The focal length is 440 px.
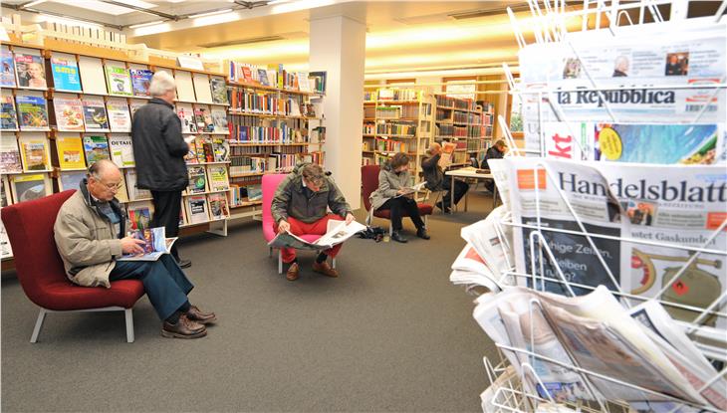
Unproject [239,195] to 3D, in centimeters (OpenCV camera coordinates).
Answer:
(-161, -14, 569)

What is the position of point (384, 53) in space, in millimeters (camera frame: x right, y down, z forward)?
(535, -3836, 10953)

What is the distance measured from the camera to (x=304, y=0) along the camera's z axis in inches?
253

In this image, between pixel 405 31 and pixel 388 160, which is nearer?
pixel 388 160

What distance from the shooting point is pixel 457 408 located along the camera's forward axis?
2135 millimetres

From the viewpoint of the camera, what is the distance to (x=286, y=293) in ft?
11.6

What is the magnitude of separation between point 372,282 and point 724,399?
3.27m

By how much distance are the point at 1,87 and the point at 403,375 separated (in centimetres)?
368

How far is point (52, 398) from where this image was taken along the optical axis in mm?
2102

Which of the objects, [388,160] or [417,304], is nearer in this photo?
[417,304]

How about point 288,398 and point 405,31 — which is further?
point 405,31

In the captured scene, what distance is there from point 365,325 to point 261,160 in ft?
11.9

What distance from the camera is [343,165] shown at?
23.1 ft

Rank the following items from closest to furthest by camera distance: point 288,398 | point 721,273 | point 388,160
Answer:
point 721,273 < point 288,398 < point 388,160

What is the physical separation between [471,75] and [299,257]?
29.2 ft

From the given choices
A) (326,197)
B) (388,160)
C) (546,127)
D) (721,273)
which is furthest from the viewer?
(388,160)

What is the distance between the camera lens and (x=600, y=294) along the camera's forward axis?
727 millimetres

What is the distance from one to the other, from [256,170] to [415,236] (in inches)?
91.6

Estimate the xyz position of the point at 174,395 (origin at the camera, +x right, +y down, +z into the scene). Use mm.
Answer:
(-933, 935, 2164)

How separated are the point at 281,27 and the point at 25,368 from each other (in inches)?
265

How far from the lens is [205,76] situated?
5.00 metres

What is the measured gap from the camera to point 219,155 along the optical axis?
517cm

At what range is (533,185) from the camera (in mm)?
811
